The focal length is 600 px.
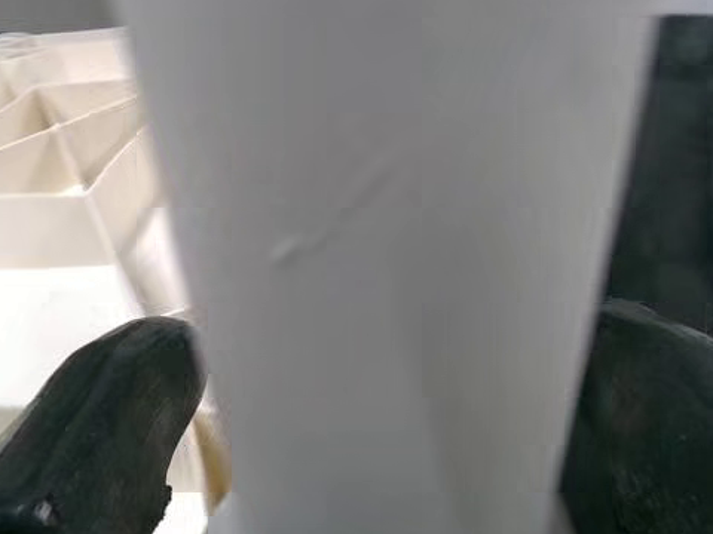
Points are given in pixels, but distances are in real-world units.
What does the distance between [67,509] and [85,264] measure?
0.176 m

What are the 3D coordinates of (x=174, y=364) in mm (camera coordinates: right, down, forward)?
(-25, 13, 81)

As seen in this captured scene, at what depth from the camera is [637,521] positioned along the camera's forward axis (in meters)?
0.078

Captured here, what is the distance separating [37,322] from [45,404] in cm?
14.0

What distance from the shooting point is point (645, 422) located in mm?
75

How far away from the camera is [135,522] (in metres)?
0.075

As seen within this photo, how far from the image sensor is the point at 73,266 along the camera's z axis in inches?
8.53

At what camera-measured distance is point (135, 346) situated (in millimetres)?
76

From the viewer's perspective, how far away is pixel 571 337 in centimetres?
7.4

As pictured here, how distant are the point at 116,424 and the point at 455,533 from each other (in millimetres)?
41

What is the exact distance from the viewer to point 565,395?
0.074 metres

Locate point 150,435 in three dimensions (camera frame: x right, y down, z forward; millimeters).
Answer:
(-26, 21, 75)

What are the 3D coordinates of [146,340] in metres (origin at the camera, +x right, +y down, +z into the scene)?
(-0.028, 0.010, 0.079)

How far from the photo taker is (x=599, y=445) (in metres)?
0.078

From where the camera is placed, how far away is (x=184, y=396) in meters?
0.082
